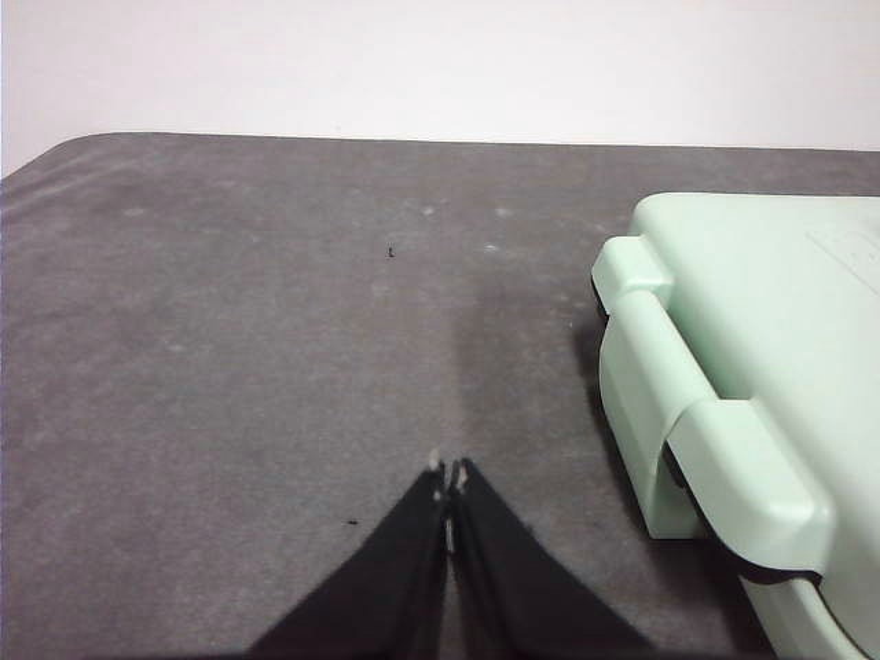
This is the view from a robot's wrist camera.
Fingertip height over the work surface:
11.3 cm
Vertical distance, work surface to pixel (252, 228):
0.0 cm
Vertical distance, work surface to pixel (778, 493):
7.8 cm
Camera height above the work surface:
20.6 cm
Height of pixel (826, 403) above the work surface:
8.7 cm
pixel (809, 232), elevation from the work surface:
8.8 cm
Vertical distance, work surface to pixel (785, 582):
5.2 cm
